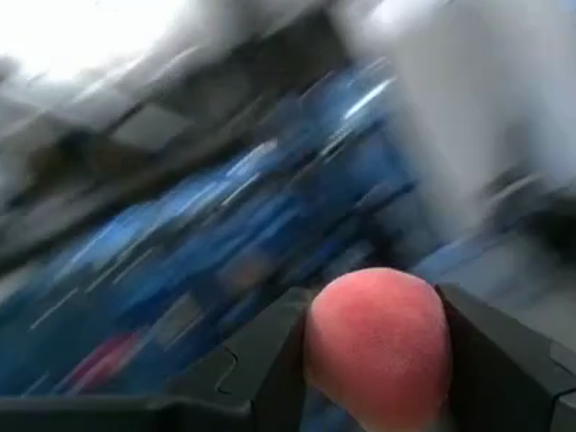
- What's the camera's distance to the pink round fruit @ [376, 338]?
- 0.09 metres
- Estimate depth: the surface at [110, 168].
- 3.25 metres
- Answer this for the image: the surface at [417, 355] closer to the camera than the surface at [266, 56]? True or false?
- true
- Report the point-to-point distance between the surface at [266, 56] and the pink round fruit @ [376, 338].
- 3.31 metres
- Of the surface at [278, 337] and the surface at [361, 242], which sits deeper in the scene?
- the surface at [361, 242]
- How far into the scene is the surface at [312, 265], counting from the camera?
- 3.07 metres
